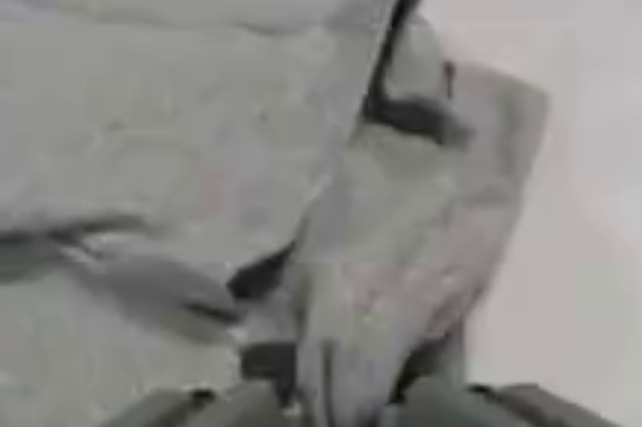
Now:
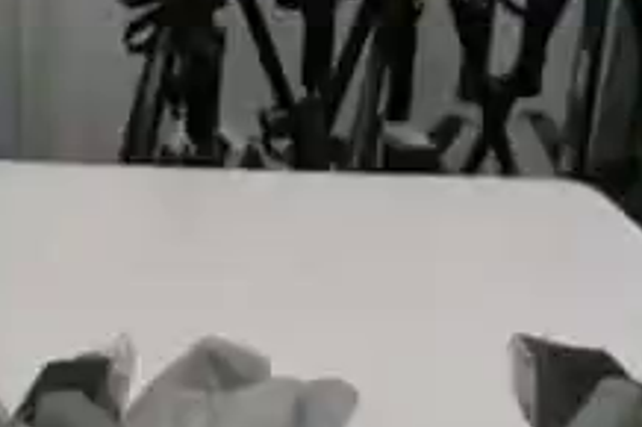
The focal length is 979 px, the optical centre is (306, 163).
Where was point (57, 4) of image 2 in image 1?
out of view
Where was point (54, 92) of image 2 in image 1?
out of view
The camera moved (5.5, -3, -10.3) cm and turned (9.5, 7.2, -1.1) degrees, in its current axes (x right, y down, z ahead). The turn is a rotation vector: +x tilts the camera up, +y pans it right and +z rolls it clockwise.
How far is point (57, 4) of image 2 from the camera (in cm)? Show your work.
Match in image 1: out of view, so can't triangulate
Depth ~ 154.3 cm
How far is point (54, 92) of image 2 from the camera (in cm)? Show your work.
Match in image 1: out of view, so can't triangulate
Depth ~ 158.2 cm
